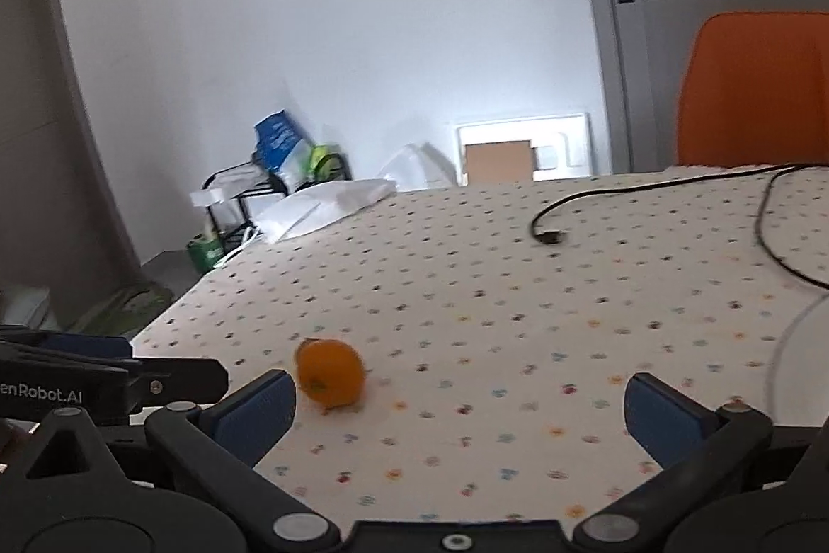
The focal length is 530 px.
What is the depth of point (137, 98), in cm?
223.9
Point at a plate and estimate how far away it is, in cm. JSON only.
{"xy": [818, 377], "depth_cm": 19.8}
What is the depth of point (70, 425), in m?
0.069
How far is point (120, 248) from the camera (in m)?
2.418
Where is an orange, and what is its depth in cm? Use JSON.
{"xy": [330, 370], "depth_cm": 28.1}
